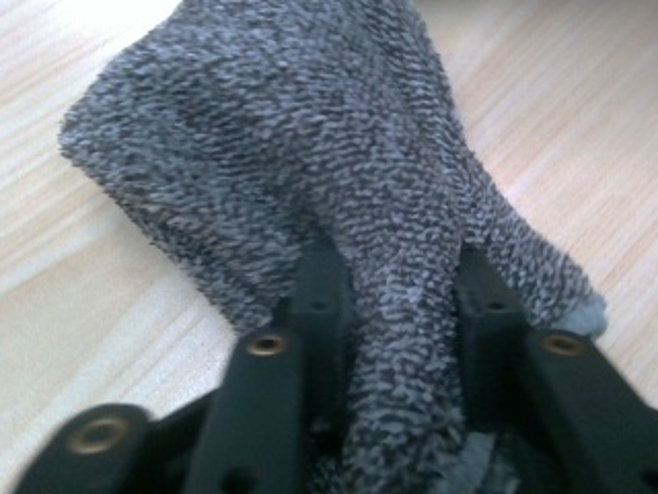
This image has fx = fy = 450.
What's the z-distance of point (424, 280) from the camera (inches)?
3

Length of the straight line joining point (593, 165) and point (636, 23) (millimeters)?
63

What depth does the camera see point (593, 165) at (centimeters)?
13

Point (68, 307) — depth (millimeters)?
120

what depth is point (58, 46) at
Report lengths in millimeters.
155

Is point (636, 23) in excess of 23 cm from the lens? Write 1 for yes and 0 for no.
0

